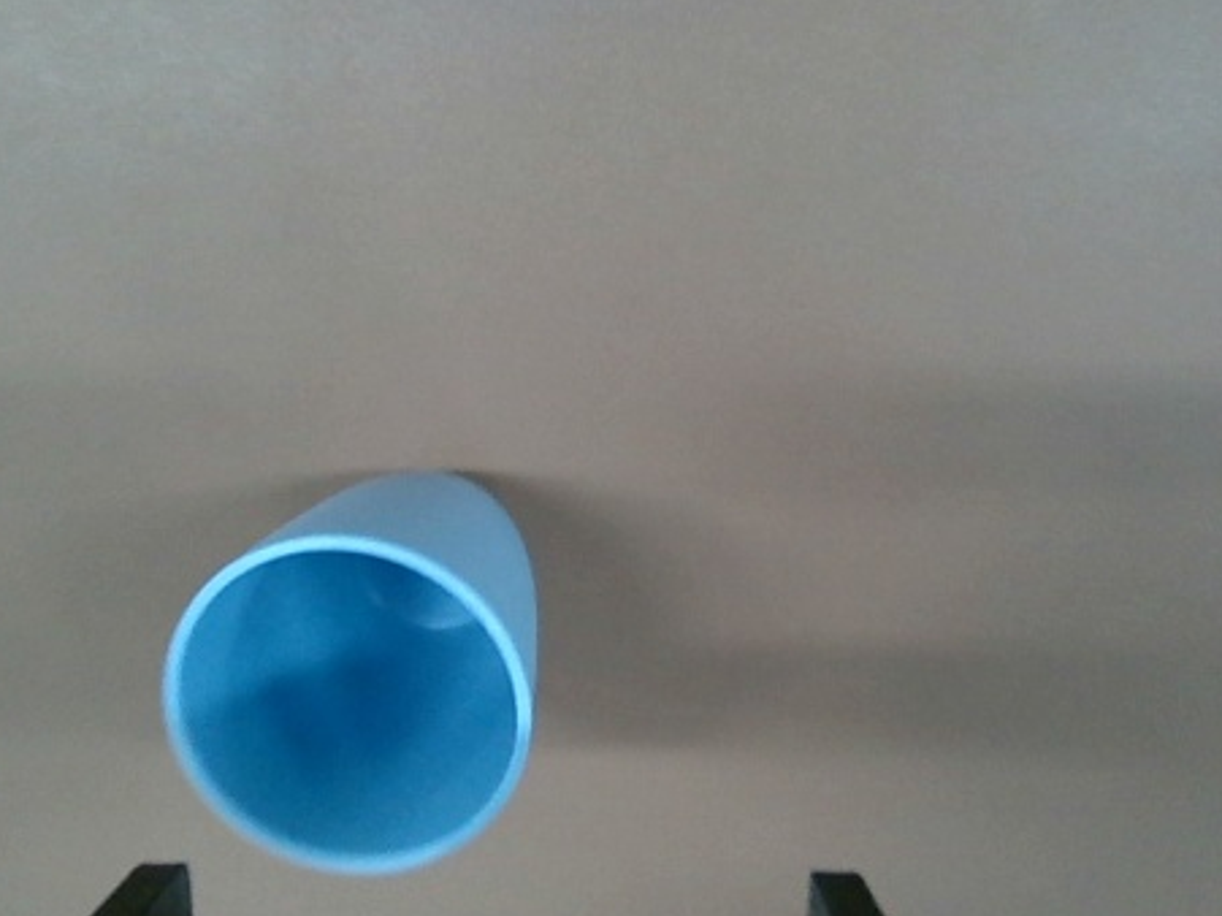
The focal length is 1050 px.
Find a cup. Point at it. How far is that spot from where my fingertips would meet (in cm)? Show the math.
Where the fingertips would meet: at (509, 895), depth ≈ 16.4 cm
Cup: at (350, 665), depth ≈ 30.0 cm
Ahead = object depth - fingertip depth = 30.0 - 16.4 = 13.6 cm
Right of the fingertips ≈ -5.4 cm
Down from the fingertips ≈ -1.6 cm
Distance = √(ahead² + right² + down²) = √(13.6² + (-5.4)² + (-1.6)²) = 14.7 cm
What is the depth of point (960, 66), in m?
0.27
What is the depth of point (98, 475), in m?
0.32
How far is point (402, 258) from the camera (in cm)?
29.5
